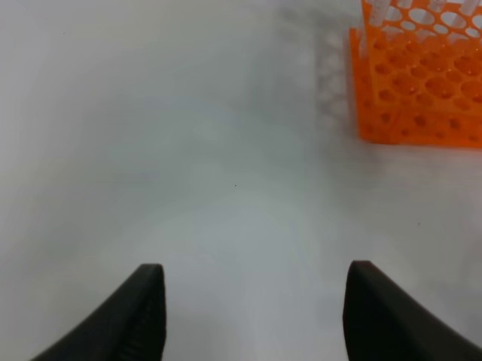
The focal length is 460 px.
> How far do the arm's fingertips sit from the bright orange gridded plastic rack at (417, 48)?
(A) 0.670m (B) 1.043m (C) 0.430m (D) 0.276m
C
